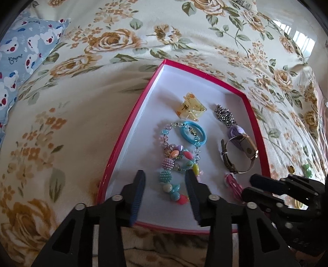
Comparing how far the wristwatch seen at (240, 154) and the pink hair clip seen at (233, 183) are from the camera, the nearer is the pink hair clip.
The range from the camera to the spot at pixel (264, 124) is 10.2 inches.
Between the spot at pixel (197, 75) and the spot at pixel (82, 151), the lens is nearest to the spot at pixel (82, 151).
The range from the camera to the spot at pixel (248, 44) is 15.5 inches.
The camera is separated from the spot at pixel (183, 176) by 5.5 inches.
For the spot at pixel (110, 103) versus the spot at pixel (214, 54), the deeper object is the spot at pixel (214, 54).
